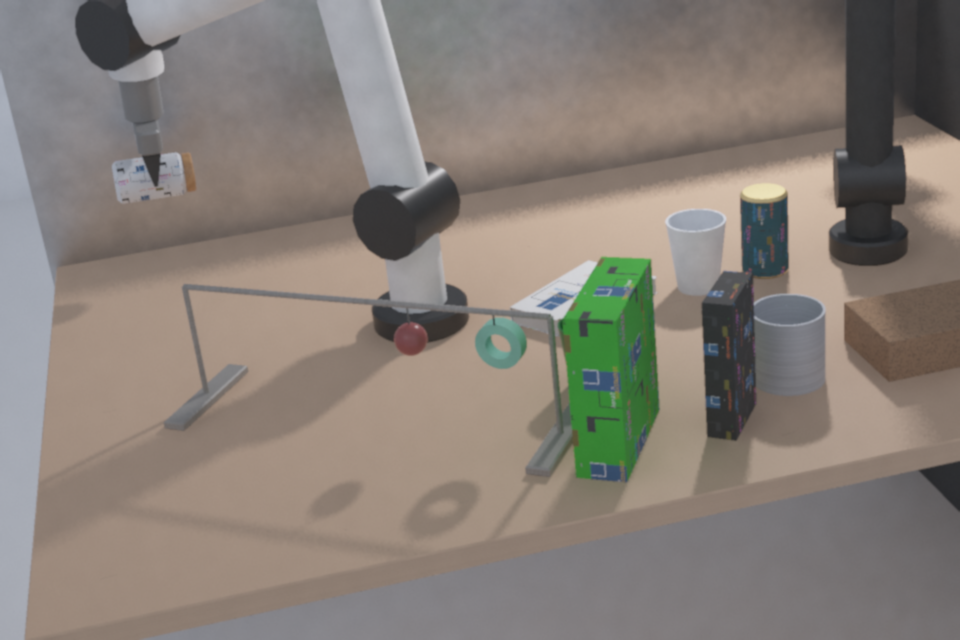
The point at column 866, row 153 lies at roughly 205 centimeters from the camera.
The can located at column 764, row 230 and the point at column 567, row 100 are 55 centimeters apart.
Looking through the camera, the can located at column 764, row 230 is about 206 centimeters away.
The jar located at column 141, row 182 appears at a camera distance of 221 centimeters.
